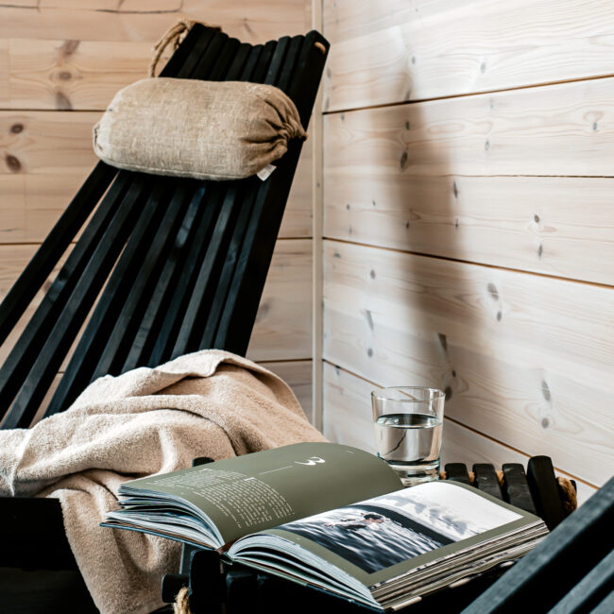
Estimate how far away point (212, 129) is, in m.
1.485
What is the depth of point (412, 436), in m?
0.822
